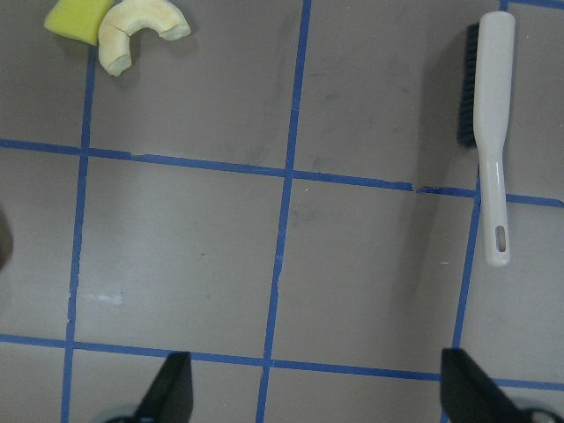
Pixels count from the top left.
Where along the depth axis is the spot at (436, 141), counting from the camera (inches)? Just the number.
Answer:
19.5
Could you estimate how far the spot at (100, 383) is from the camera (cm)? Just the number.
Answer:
50.7
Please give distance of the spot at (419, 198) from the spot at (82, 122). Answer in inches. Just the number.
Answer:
16.3
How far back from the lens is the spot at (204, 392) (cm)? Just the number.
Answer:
51.3
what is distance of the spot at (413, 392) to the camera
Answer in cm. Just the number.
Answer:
52.2
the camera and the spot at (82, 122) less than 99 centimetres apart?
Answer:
Yes
